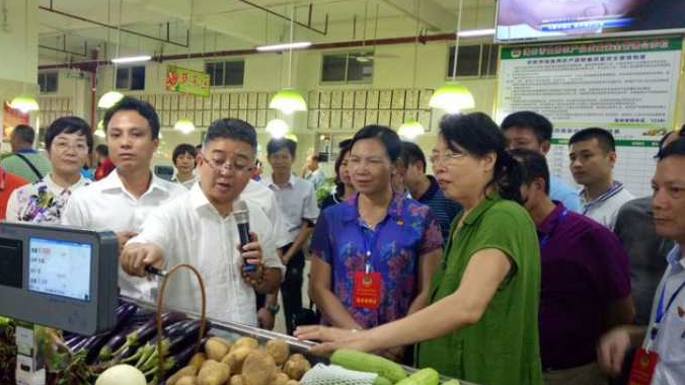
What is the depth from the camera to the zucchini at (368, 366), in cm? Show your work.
Edge pixels: (333, 353), (406, 376)
Real size across the line of sight ≈ 22.2 cm
Apparent size = √((406 − 333)² + (376 − 353)²) = 77 px
Focal length ≈ 550 px
Distance = focal length × real size ÷ apparent size = 550 × 22.2 ÷ 77 = 158.6 cm
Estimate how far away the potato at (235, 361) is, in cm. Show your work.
Edge pixels: (230, 370), (253, 348)
Real size across the line of sight ≈ 9.2 cm
Apparent size = √((253 − 230)² + (370 − 348)²) = 32 px
Distance = focal length × real size ÷ apparent size = 550 × 9.2 ÷ 32 = 158.1 cm
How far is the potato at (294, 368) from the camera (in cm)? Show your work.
Edge pixels: (305, 356), (288, 376)
Real size across the line of sight ≈ 8.1 cm
Apparent size = √((305 − 288)² + (376 − 356)²) = 26 px
Distance = focal length × real size ÷ apparent size = 550 × 8.1 ÷ 26 = 171.3 cm
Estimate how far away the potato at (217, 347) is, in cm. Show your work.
Edge pixels: (204, 348), (230, 348)
Real size across the line of sight ≈ 7.9 cm
Apparent size = 230 − 204 = 26 px
Distance = focal length × real size ÷ apparent size = 550 × 7.9 ÷ 26 = 167.1 cm
